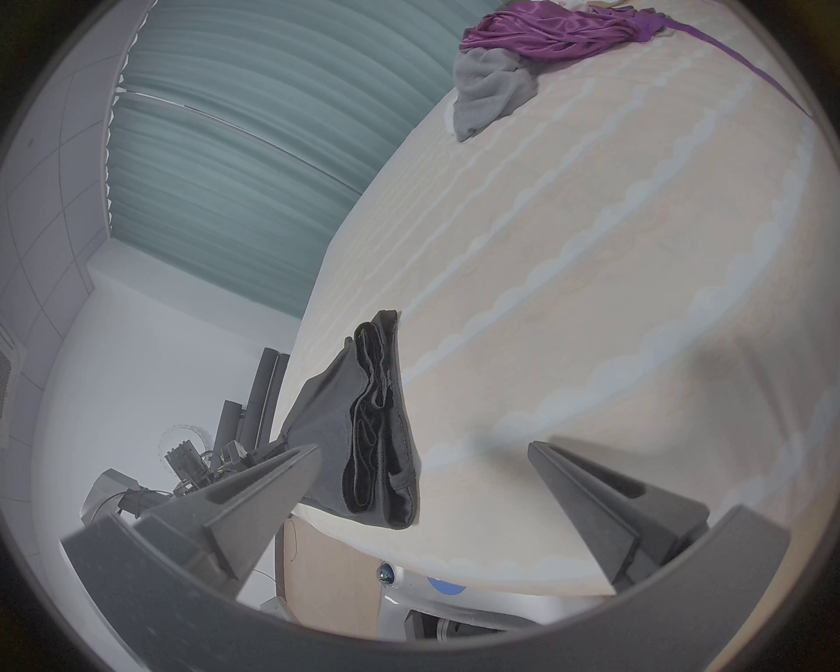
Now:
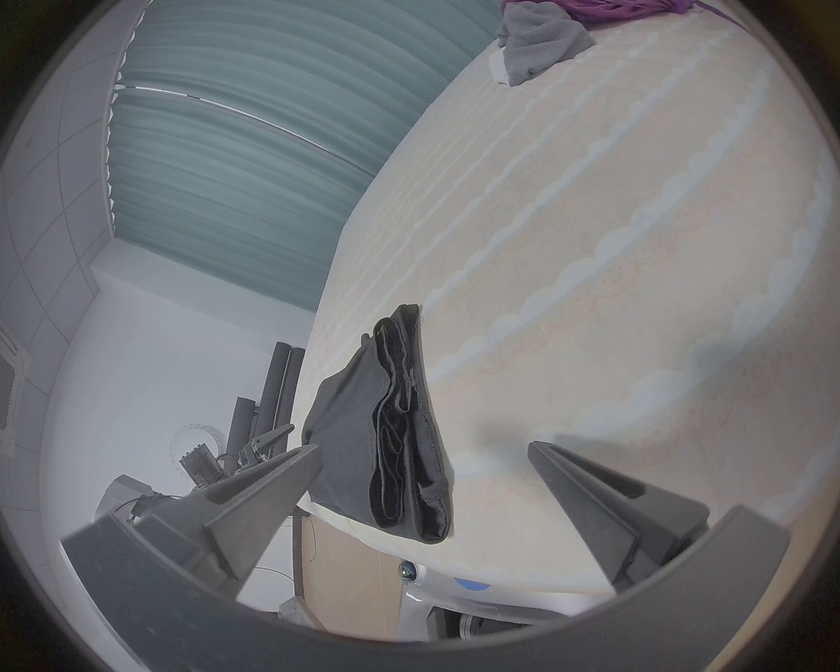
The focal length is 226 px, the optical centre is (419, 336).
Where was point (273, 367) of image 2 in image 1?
[260, 372]
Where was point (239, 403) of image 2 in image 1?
[227, 406]
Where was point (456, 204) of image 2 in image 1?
[390, 268]
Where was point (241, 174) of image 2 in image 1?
[235, 185]
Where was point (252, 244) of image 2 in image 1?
[243, 252]
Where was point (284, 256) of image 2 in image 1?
[274, 264]
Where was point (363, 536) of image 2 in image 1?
[313, 519]
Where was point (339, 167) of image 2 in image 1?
[328, 184]
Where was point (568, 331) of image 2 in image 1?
[411, 399]
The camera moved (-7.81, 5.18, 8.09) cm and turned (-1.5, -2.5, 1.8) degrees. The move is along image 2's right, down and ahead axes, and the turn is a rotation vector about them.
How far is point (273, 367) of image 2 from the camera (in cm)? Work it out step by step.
Match in image 1: (260, 372)
Lens distortion: too large to triangulate
Depth ≈ 192.9 cm
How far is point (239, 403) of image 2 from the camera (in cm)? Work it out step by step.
Match in image 1: (227, 406)
Lens distortion: too large to triangulate
Depth ≈ 160.4 cm
